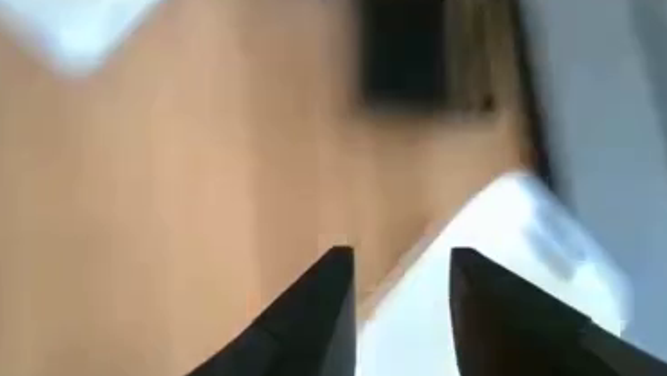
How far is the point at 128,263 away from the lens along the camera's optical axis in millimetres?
377

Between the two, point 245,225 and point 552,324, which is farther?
point 245,225

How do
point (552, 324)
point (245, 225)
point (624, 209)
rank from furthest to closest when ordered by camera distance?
point (624, 209) → point (245, 225) → point (552, 324)

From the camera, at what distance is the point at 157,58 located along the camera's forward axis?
16.10 inches

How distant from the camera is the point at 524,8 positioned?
1.682 ft

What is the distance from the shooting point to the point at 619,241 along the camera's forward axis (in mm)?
1280

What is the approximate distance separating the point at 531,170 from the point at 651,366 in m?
0.454

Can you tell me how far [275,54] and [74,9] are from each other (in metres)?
0.141

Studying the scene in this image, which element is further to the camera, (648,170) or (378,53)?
(648,170)

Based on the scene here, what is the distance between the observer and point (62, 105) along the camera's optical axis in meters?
0.383

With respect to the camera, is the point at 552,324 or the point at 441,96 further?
the point at 441,96

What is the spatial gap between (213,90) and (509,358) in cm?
37.0

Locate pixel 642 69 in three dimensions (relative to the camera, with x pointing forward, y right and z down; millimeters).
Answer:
(1410, 771, -296)

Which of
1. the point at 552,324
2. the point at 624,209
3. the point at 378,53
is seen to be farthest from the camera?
the point at 624,209

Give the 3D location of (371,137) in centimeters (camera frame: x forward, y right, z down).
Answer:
(45.1, 3.0, -3.9)

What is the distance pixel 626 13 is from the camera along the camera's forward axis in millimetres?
1457

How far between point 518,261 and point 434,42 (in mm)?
195

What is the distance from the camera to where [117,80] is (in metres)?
0.398

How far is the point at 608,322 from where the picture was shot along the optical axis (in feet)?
1.355

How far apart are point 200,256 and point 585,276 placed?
277mm

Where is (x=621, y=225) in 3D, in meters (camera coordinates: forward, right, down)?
(1.291, 0.653, 0.085)

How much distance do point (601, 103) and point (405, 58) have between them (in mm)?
1077

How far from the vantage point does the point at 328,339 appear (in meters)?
0.070
